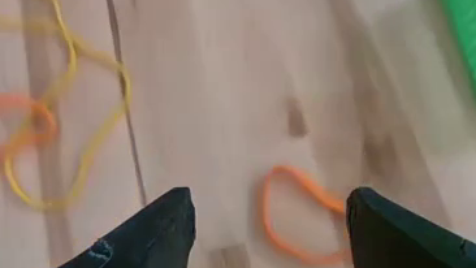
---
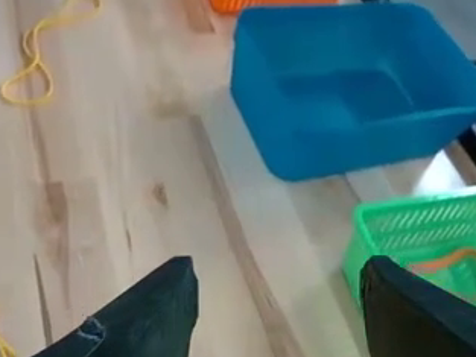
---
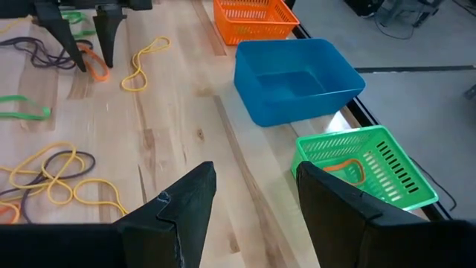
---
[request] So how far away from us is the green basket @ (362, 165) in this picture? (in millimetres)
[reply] 358 millimetres
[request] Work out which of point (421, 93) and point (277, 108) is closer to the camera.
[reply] point (277, 108)
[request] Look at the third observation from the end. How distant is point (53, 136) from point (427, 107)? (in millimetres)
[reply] 192 millimetres
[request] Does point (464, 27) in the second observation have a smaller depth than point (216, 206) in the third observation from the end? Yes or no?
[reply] no
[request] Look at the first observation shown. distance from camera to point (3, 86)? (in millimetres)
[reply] 205 millimetres
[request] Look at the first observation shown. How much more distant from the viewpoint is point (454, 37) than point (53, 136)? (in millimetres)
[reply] 38 millimetres
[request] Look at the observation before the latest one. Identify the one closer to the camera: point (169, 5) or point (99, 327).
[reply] point (99, 327)
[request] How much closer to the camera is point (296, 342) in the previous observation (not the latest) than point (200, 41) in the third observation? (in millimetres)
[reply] 160 millimetres
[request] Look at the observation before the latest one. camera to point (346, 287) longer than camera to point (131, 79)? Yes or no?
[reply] no
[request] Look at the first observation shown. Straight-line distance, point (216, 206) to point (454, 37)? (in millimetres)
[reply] 165 millimetres
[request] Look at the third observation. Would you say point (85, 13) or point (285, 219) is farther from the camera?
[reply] point (85, 13)
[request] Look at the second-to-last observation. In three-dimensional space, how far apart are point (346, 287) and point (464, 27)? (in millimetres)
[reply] 2325 millimetres
